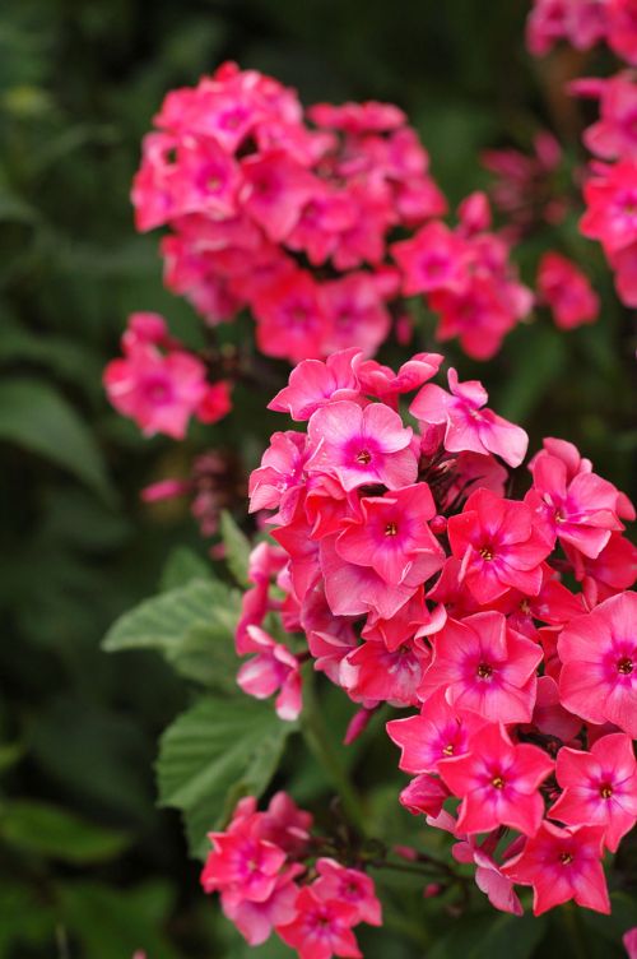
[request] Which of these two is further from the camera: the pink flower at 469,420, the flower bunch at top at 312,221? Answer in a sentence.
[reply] Comparing how far the pink flower at 469,420 and the flower bunch at top at 312,221 are from the camera, the farther is the flower bunch at top.
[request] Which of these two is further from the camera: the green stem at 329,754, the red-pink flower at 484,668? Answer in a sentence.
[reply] Comparing how far the green stem at 329,754 and the red-pink flower at 484,668 are from the camera, the farther is the green stem.
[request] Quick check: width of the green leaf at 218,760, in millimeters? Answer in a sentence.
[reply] A gripper closing on the green leaf at 218,760 needs an opening of about 33 millimeters.
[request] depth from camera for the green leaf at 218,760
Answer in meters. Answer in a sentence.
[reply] The depth of the green leaf at 218,760 is 0.463 meters.
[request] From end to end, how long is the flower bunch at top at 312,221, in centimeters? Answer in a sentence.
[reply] Measured end to end, the flower bunch at top at 312,221 is approximately 12.0 centimeters.
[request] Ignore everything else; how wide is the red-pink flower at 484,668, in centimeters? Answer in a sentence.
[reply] Measured across, the red-pink flower at 484,668 comes to 2.4 centimeters.
